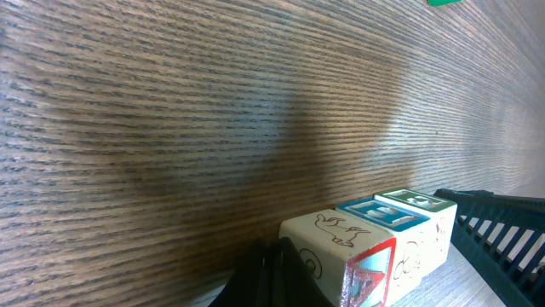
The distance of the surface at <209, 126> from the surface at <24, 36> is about 0.043 m.
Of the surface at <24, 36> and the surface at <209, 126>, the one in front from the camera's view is the surface at <24, 36>.
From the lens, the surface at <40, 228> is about 0.060 m away.
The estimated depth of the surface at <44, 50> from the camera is 0.055 m.
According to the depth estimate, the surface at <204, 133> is 0.080 m from the camera.
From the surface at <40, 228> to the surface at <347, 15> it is 0.116 m.
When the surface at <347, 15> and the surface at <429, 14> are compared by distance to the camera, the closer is the surface at <347, 15>.
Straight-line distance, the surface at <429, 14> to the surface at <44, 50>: 0.167 m.
